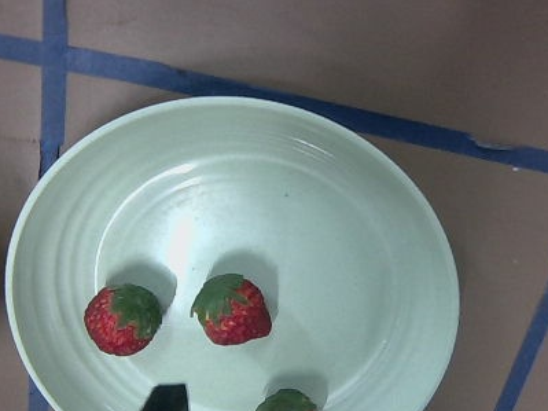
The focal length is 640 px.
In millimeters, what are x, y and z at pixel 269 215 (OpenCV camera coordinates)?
(-2, 4, 285)

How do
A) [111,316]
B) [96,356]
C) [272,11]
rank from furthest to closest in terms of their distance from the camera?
[96,356], [111,316], [272,11]

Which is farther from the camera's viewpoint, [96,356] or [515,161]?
[96,356]

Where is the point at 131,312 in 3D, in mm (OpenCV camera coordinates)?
(-61, 46, 283)

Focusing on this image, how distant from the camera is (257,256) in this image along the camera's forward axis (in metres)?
0.29

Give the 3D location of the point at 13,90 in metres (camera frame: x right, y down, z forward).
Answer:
(-0.107, -0.047, 0.279)

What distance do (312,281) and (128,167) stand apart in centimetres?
9.5

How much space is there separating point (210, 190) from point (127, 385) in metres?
0.11

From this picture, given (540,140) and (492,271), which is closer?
(540,140)

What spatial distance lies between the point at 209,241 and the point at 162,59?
8.0 cm

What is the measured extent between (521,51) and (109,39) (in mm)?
165

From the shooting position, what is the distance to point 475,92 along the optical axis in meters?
0.26

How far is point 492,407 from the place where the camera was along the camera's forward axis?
32.1 centimetres

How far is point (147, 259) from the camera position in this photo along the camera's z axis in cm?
29.7

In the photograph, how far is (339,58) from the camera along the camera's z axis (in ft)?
0.86

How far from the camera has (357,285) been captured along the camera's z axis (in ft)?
0.97

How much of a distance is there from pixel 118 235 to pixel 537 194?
0.19 metres

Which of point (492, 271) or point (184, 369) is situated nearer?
point (492, 271)

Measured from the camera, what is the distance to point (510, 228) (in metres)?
0.28

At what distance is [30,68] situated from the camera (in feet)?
0.90

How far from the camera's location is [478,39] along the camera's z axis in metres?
0.25

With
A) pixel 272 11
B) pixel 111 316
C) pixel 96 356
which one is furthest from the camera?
pixel 96 356

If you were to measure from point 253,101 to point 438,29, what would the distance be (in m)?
0.08
